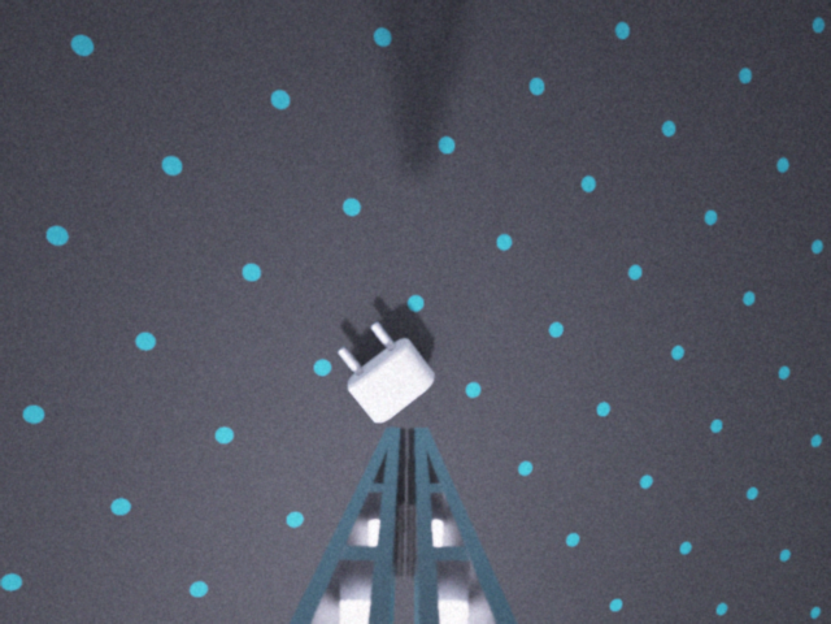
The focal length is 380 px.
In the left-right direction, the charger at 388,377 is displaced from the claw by one centimetre left.
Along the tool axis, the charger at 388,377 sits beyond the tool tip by seven centimetres.
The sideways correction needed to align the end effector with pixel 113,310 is thirteen centimetres left.
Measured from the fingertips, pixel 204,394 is twelve centimetres away.
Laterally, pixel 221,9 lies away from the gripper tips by eight centimetres left.
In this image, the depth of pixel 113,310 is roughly seventeen centimetres.
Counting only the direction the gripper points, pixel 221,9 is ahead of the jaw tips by ten centimetres.
